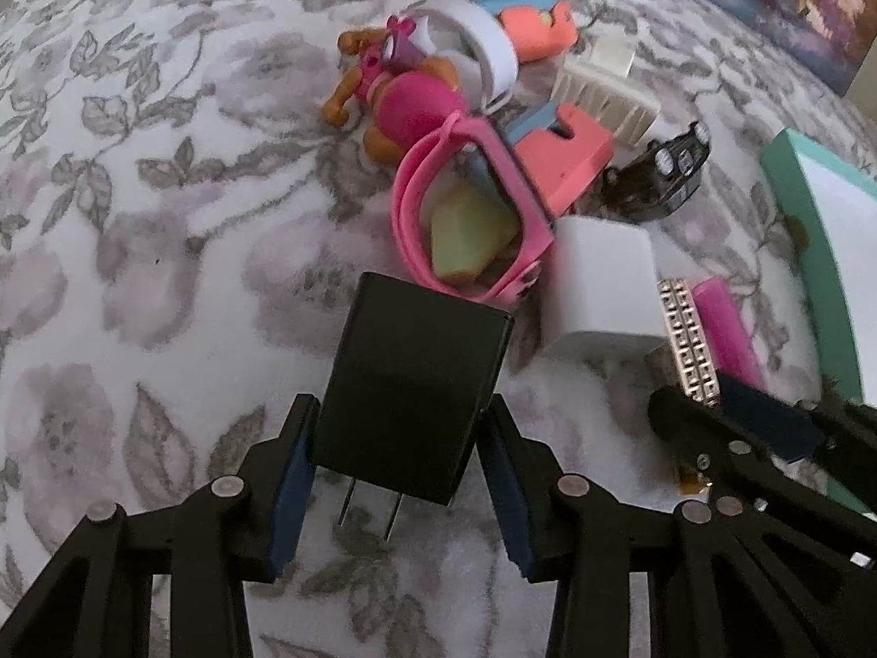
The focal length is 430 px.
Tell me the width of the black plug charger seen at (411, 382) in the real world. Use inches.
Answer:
1.4 in
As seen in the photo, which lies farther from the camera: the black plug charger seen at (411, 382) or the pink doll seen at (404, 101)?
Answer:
the pink doll
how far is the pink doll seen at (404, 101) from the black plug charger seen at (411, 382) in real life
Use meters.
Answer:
0.100 m
